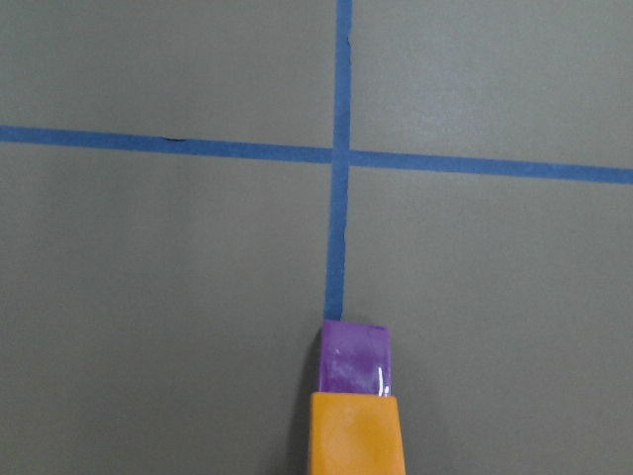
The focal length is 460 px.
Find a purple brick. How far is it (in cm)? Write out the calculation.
Position in the image: (354, 348)
Edge pixels: (320, 356), (389, 360)
Size in pixels = √((389 − 320)² + (360 − 356)²) = 69 px
Actual size ≈ 3.1 cm
Distance from the camera = focal length × actual size ÷ size in pixels = 460 × 3.1 ÷ 69 = 20.7 cm
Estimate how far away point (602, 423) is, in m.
0.225
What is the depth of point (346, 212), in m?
0.253
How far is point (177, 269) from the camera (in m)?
0.239
